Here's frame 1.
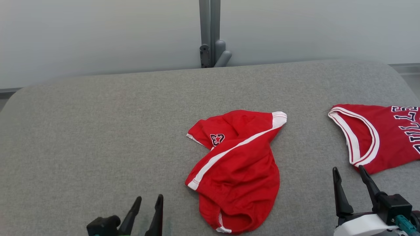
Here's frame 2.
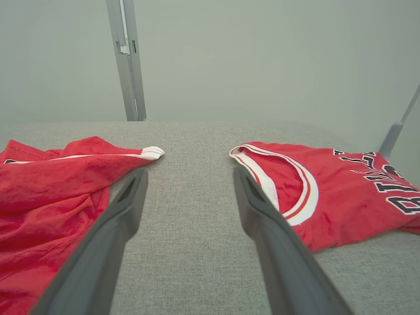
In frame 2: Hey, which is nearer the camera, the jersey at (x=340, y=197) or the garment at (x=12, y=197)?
The garment
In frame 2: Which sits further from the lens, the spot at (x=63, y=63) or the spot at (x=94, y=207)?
The spot at (x=63, y=63)
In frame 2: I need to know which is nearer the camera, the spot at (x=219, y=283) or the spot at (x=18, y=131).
The spot at (x=219, y=283)
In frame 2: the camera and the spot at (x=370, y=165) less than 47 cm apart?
Yes
